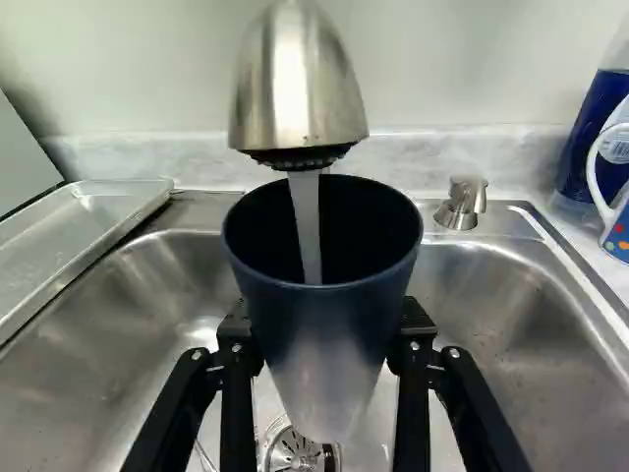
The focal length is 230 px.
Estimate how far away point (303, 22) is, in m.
0.08
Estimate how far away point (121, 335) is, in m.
0.31
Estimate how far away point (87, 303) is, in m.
0.27
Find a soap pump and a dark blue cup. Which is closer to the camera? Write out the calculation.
Soap pump: at (462, 202), depth ≈ 28.3 cm
Dark blue cup: at (324, 339), depth ≈ 8.1 cm
Depths: 8.1 < 28.3
Closer: dark blue cup
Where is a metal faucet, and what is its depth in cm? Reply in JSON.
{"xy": [298, 83], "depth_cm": 7.5}
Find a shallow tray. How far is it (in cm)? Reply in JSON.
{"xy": [92, 230], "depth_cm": 34.5}
